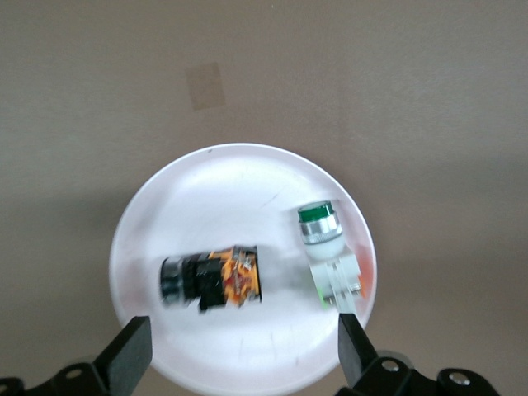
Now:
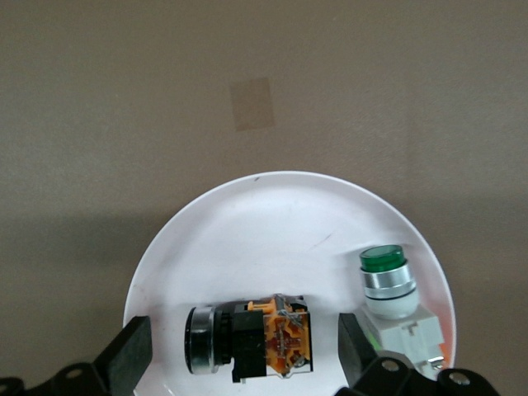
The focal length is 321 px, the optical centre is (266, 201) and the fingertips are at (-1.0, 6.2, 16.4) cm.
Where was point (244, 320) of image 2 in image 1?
[205, 266]
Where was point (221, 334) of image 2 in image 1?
[188, 277]
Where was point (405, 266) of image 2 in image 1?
[332, 217]
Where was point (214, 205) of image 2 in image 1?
[177, 174]
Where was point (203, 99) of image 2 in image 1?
[163, 83]
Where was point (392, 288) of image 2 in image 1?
[321, 234]
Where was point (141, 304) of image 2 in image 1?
[125, 258]
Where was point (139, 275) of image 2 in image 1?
[120, 235]
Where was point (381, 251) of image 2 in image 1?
[314, 206]
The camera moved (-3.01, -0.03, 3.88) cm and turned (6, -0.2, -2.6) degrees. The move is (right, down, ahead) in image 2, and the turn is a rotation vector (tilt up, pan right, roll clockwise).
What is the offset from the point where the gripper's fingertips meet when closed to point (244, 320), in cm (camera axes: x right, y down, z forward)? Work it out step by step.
Same point in image 1: (205, 266)
Lens distortion: small
With the camera's turn undone = (205, 266) rotated by (-6, 0.2, 2.6) degrees = (201, 299)
Parallax in x = 201 - 244 = -43 px
Pixels from centre = 201 - 266 = -65 px
Depth = (focal length * move right - pixels from centre * move ahead) / parallax = (321 * (-3.01) - (-65) * 3.88) / (-43) = (-966.21 - (-252.2)) / (-43) = -714.01 / (-43) = 16.6 cm
Right of the camera = (x - centre x) * depth / focal length = (244 - 266) * 16.6 / 321 = -1.1 cm
Down from the camera = (y - centre y) * depth / focal length = (320 - 201) * 16.6 / 321 = 6.2 cm
Offset = (right, down, depth) - fingertips = (-1.1, 6.2, 16.6) - (-1.0, 6.2, 16.4) = (-0.1, 0.0, 0.2) cm
Between the fingers? yes
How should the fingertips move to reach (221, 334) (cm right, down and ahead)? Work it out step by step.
Same point in image 1: (188, 277)
Lens distortion: small
With the camera's turn undone = (188, 277) rotated by (-6, 0.2, 2.6) degrees = (183, 310)
Parallax in x = 183 - 221 = -38 px
Pixels from centre = 183 - 266 = -83 px
Depth = (focal length * move right - pixels from centre * move ahead) / parallax = (321 * (-3.01) - (-83) * 3.88) / (-38) = (-966.21 - (-322.04)) / (-38) = -644.17 / (-38) = 17.0 cm
Right of the camera = (x - centre x) * depth / focal length = (221 - 266) * 17.0 / 321 = -2.4 cm
Down from the camera = (y - centre y) * depth / focal length = (334 - 201) * 17.0 / 321 = 7.0 cm
Offset = (right, down, depth) - fingertips = (-2.4, 7.0, 17.0) - (-1.0, 6.2, 16.4) = (-1.4, 0.8, 0.6) cm
Between the fingers? yes
